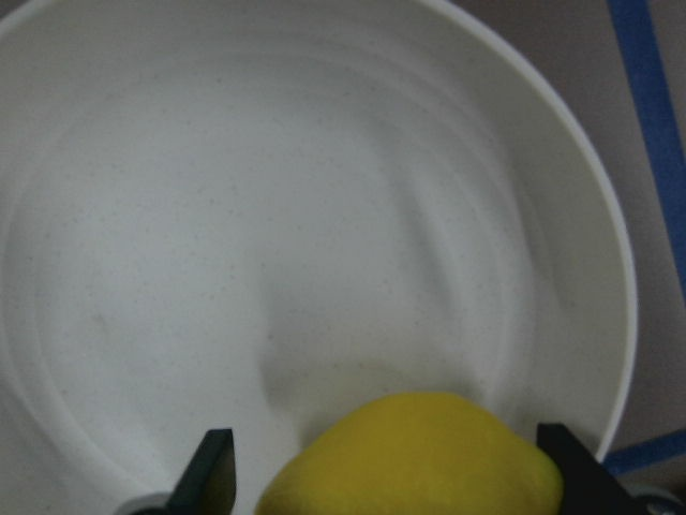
Prompt: Estimate how far from the lens the point at (401, 205) is.
A. 23.2 inches
B. 5.7 inches
C. 11.5 inches
Response: B

Prompt: Say how far the point at (478, 150) is from the point at (401, 205).
A. 0.4 inches
B. 0.6 inches
C. 1.7 inches
D. 1.0 inches
Response: D

Prompt: What distance separates the point at (311, 292) from the camera?
A. 17.7 inches
B. 30.6 inches
C. 10.3 inches
D. 6.0 inches
Response: D

Prompt: Tell me the distance from the viewpoint to the point at (539, 230).
A. 7.6 inches
B. 5.4 inches
Response: B

Prompt: Need to know if the point at (248, 403) is further from the camera than the point at (597, 69).
A. No
B. Yes
Response: B

Prompt: How far off is the point at (478, 150) from whoever took this picture?
A. 3.1 inches
B. 1.8 inches
C. 5.3 inches
D. 1.0 inches
Response: C

Prompt: Give the depth of the point at (561, 401) relative to the camera.
A. 16.5 inches
B. 5.7 inches
C. 28.3 inches
D. 9.7 inches
Response: B

